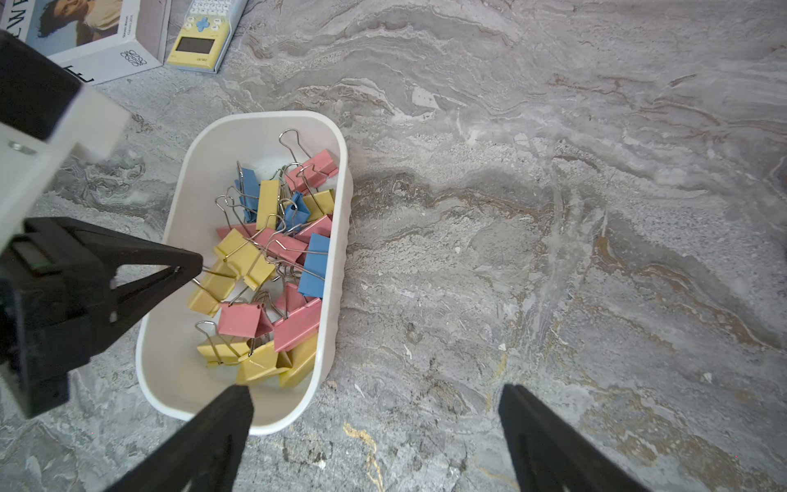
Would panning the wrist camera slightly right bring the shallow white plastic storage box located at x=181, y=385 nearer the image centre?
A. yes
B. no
B
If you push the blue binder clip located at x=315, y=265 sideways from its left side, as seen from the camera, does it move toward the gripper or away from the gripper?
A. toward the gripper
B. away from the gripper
A
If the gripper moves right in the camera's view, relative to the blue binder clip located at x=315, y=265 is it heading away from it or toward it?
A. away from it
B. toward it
A
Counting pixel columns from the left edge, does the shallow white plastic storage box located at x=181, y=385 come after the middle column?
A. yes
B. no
B
